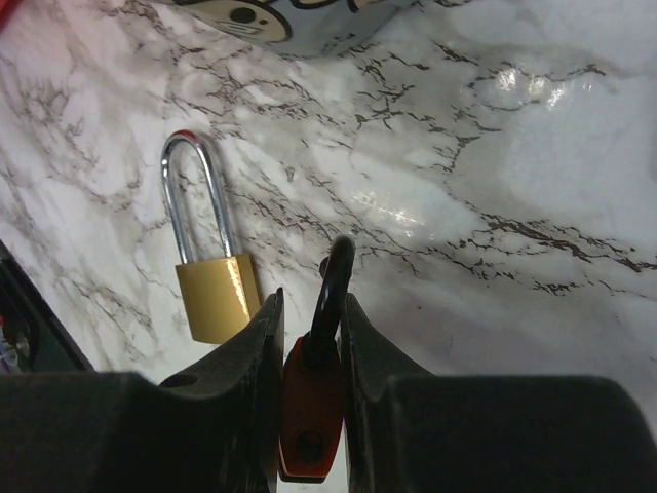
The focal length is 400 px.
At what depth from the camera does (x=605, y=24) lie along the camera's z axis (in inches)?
4.22

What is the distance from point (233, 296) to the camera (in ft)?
0.654

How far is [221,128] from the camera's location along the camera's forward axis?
8.02 inches

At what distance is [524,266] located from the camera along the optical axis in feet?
0.432

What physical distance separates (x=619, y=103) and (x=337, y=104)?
3.71 inches

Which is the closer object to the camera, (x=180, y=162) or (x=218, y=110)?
(x=218, y=110)

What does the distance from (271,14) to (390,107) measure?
0.192 feet

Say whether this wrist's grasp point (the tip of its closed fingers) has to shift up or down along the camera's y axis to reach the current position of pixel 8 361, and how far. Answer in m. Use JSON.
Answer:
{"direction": "down", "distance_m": 0.126}

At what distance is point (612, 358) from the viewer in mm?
122

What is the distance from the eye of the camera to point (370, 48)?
148mm

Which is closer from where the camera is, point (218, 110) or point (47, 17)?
point (218, 110)

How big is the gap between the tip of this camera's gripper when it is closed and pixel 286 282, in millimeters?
51

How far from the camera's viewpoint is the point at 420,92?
14.0 cm

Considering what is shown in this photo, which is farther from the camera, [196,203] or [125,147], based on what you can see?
[125,147]

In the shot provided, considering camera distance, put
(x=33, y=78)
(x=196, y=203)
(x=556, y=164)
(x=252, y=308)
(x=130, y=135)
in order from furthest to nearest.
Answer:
(x=33, y=78) → (x=130, y=135) → (x=196, y=203) → (x=252, y=308) → (x=556, y=164)

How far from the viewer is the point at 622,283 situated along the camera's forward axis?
116mm

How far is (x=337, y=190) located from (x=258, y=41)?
0.213 feet

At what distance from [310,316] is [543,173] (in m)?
0.083

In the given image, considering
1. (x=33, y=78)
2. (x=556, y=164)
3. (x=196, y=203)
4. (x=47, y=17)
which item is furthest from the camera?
(x=33, y=78)

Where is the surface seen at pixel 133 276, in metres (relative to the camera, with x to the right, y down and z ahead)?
(-0.142, 0.020, 0.288)

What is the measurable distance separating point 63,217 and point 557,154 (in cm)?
37.1

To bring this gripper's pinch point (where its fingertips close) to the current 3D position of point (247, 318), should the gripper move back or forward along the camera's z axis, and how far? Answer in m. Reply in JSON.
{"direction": "forward", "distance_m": 0.051}

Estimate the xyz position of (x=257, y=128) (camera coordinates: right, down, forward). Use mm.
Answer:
(-35, -56, 189)

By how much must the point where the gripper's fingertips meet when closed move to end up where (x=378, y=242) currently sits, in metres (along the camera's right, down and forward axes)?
(0.025, -0.022, 0.013)

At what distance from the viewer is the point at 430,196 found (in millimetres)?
146

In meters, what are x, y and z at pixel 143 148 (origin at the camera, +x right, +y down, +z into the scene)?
(-0.117, -0.062, 0.248)

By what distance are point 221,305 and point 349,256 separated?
0.112 meters
